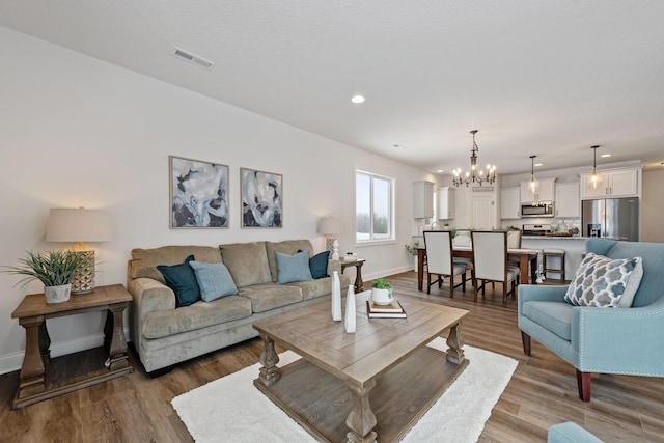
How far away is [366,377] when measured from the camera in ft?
4.39

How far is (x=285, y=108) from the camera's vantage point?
3625mm

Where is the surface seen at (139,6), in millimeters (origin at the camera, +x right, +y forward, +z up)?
(-1350, 1952, 1506)

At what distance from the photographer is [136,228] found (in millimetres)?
2844

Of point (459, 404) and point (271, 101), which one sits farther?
point (271, 101)

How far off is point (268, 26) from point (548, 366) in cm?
351

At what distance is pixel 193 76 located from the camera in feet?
9.41

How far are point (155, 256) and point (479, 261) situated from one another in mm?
4265

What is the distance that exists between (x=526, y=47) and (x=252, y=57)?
235 cm

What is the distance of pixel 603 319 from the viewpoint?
1771mm

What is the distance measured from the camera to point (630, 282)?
6.32 feet

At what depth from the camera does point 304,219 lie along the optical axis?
4.48 meters

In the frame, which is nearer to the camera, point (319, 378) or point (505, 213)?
point (319, 378)

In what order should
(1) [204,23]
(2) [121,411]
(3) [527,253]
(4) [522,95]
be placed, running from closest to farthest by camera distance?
(2) [121,411], (1) [204,23], (4) [522,95], (3) [527,253]

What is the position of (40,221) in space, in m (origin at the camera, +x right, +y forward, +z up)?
(-2.49, 2.38, 0.00)

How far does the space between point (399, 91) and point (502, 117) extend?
5.62 feet

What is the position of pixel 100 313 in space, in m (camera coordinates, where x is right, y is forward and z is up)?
(-2.19, 2.63, -0.87)

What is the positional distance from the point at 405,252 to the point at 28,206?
6.28m

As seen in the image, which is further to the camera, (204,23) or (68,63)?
(68,63)

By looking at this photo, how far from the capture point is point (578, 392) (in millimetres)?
1903

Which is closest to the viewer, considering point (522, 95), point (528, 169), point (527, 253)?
point (522, 95)

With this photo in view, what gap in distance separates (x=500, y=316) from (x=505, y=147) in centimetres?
328

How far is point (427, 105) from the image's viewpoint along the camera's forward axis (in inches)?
136
